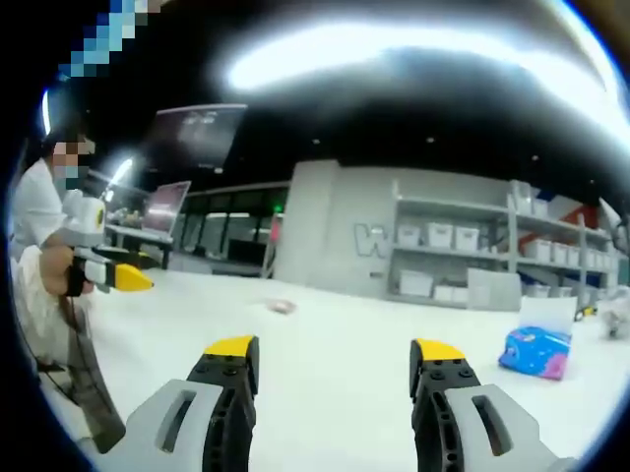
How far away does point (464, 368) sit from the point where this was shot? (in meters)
0.064 m
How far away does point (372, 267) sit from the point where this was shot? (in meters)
2.819 m
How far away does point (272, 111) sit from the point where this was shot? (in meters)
2.335 m
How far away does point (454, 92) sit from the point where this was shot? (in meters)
1.488 m
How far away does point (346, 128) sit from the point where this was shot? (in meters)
2.519 m
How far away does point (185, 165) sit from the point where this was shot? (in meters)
0.680 m
